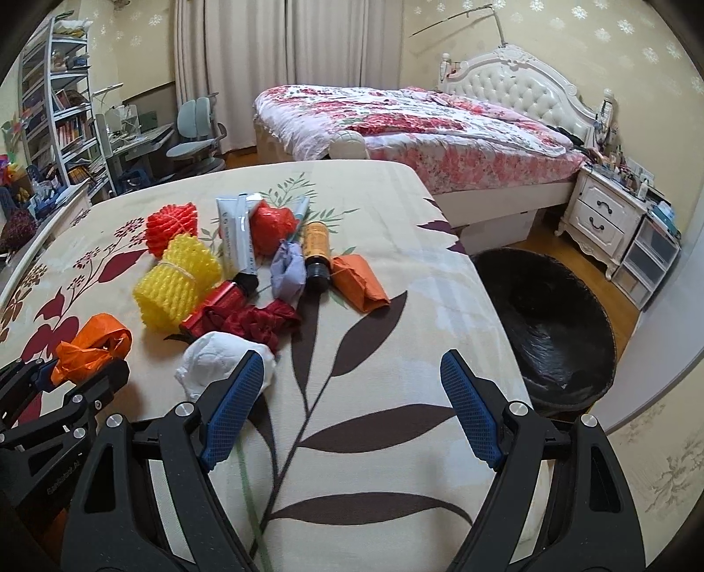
Which is the more distant of the spot at pixel (x=368, y=339) and the spot at pixel (x=217, y=333)?
Answer:
It's the spot at pixel (x=368, y=339).
Measure the spot at pixel (x=375, y=324) to the table at pixel (x=374, y=440), straight line.
Answer:
0.082 metres or so.
Now find how far the spot at pixel (x=485, y=198) is from the spot at pixel (x=140, y=258).
Answer:
About 1.125 metres apart.
Tell me the distance from the viewpoint to the table at pixel (x=374, y=440).
Answer:
Somewhere near 0.132 metres.
I want the one farther from the camera, the spot at pixel (x=391, y=326) or the spot at pixel (x=240, y=342).
Answer:
Probably the spot at pixel (x=391, y=326).
Tell me the distance between the camera and the spot at pixel (x=375, y=324).
Answer:
The spot at pixel (x=375, y=324) sits about 0.190 metres away.
What is the distance between the camera and the spot at pixel (x=485, y=198)?
Answer:
About 0.979 metres from the camera.
